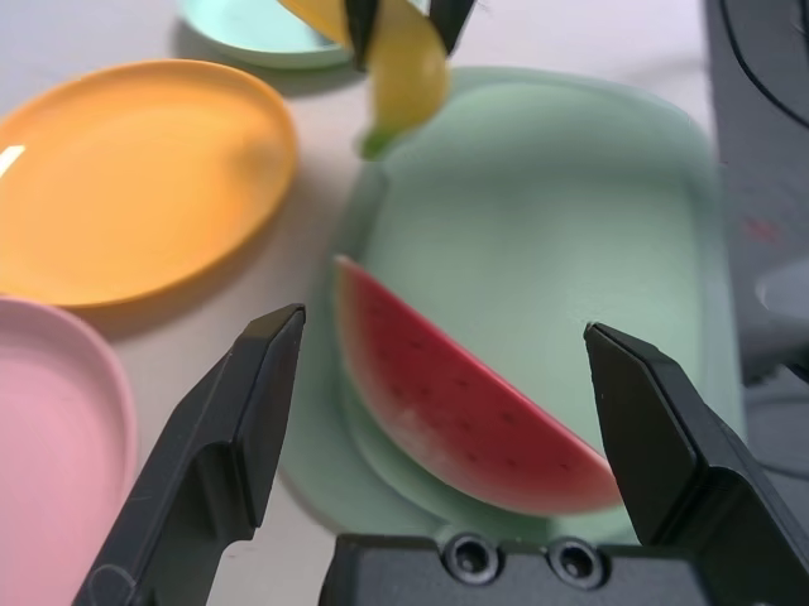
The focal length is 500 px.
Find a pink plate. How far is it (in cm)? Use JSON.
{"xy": [68, 436], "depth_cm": 21.4}
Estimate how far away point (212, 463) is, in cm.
7.9
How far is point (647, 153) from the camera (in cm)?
30.4
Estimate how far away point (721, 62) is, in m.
1.586
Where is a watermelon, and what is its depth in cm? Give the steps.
Pixel: (448, 410)
Endpoints: (336, 323), (577, 511)
Size in the image = √((577 - 336)² + (511 - 323)²) = 306 px
Physical size ≈ 10.7 cm
Distance from the camera = focal length · physical size / size in the image = 500 · 10.7 / 306 = 17.5 cm
